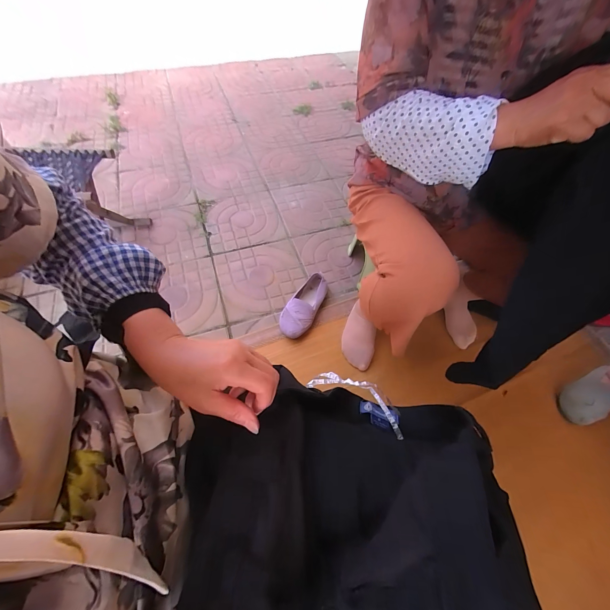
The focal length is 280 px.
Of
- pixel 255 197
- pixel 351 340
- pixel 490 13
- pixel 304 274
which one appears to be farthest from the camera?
pixel 255 197

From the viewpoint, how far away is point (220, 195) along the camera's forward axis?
1224 millimetres

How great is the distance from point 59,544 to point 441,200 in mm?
736

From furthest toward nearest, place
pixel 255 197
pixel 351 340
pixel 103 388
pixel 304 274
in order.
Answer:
pixel 255 197 → pixel 304 274 → pixel 351 340 → pixel 103 388

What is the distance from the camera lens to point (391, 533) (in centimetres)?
25.6

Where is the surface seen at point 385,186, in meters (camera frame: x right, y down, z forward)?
(0.191, -0.282, 0.662)

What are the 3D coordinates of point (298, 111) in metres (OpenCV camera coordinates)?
(-0.042, -1.204, 1.737)

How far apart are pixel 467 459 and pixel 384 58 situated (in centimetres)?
59.3

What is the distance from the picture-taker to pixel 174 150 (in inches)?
54.76

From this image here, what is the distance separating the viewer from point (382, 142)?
527 millimetres

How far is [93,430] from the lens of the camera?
0.23 m

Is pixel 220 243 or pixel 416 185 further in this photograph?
pixel 220 243

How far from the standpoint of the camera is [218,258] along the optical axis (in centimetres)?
103.4

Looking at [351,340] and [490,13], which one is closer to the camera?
[490,13]

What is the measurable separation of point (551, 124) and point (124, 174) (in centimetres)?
154.3

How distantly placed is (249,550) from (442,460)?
0.20 m

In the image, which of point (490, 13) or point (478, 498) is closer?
point (478, 498)

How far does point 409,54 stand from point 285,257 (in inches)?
27.10

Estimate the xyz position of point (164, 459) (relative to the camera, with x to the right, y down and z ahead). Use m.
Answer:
(-0.136, 0.149, 0.270)

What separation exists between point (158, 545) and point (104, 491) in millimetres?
78

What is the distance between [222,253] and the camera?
1046 mm

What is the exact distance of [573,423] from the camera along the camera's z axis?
2.516 ft

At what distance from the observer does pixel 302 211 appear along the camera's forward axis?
46.85 inches
